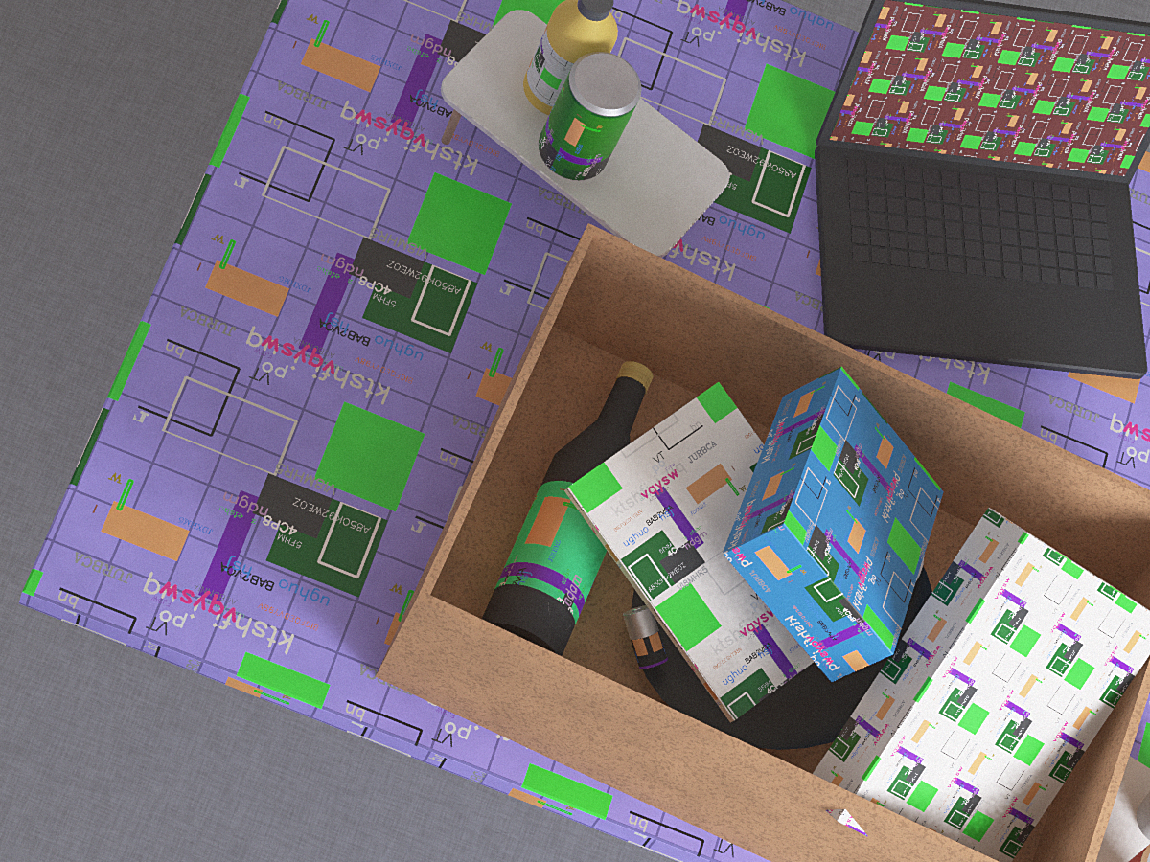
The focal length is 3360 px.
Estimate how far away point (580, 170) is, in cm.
302.3
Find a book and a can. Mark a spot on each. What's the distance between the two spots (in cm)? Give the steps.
Book: at (681, 541), depth ≈ 285.5 cm
Can: at (589, 116), depth ≈ 294.6 cm
Offset across the image ≈ 37.9 cm
Depth offset = 294.6 − 285.5 = 9.1 cm
Distance = √(offset across the image² + depth offset²) = √(37.9² + 9.1²) = 39.0 cm
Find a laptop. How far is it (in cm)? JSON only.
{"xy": [986, 187], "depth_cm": 323.8}
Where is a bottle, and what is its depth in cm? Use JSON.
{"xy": [560, 533], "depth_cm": 288.4}
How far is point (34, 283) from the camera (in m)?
3.945
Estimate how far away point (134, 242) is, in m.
4.002
